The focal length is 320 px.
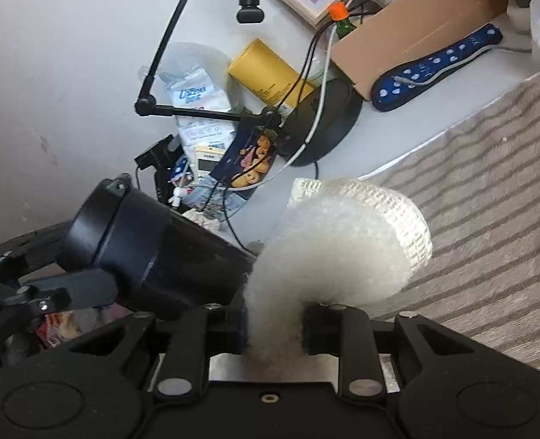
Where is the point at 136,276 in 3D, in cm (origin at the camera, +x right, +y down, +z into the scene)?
(-6.7, 2.9, 15.2)

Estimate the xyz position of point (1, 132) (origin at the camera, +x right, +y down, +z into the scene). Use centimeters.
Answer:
(-92.7, -30.0, 79.2)

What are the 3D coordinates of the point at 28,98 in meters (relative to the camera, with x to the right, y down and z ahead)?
(-0.694, -0.347, 0.683)

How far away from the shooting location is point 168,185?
0.641 metres

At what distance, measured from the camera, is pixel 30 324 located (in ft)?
0.403

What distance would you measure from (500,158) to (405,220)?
15.3 centimetres

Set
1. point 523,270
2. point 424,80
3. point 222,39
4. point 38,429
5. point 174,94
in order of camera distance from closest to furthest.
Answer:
1. point 38,429
2. point 523,270
3. point 424,80
4. point 174,94
5. point 222,39

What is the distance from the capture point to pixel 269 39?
0.519m

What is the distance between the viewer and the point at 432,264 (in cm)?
20.7

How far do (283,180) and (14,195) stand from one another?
4.046 ft

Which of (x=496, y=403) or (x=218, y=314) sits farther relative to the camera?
(x=218, y=314)

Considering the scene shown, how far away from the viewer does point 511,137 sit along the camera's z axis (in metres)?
0.194

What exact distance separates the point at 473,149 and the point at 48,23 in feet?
2.770

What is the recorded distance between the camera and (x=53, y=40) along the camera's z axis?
21.55 inches

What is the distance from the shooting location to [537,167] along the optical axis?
0.542ft

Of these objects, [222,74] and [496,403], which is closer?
[496,403]

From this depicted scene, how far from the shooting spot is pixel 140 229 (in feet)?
0.512

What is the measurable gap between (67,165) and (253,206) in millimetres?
739

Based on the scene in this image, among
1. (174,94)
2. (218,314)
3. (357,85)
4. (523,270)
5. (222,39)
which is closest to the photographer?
(218,314)

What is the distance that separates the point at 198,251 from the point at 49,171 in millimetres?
1043

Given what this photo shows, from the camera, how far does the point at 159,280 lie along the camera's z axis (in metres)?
0.156

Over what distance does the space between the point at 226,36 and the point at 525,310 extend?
59.6cm

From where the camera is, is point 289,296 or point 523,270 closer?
point 289,296
